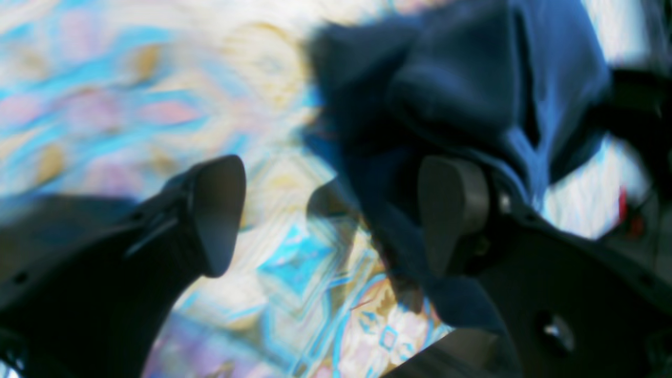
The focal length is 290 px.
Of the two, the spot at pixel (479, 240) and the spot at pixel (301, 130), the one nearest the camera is the spot at pixel (479, 240).
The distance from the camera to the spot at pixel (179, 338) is 4.1 inches.
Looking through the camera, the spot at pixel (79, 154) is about 3.3 inches away.
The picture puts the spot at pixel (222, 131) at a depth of 4.2 inches.
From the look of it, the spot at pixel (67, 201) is 3.3 inches from the camera.
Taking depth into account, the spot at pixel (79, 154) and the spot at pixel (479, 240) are 4.6 inches apart.
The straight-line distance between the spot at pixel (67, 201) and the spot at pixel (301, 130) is 3.2 inches.
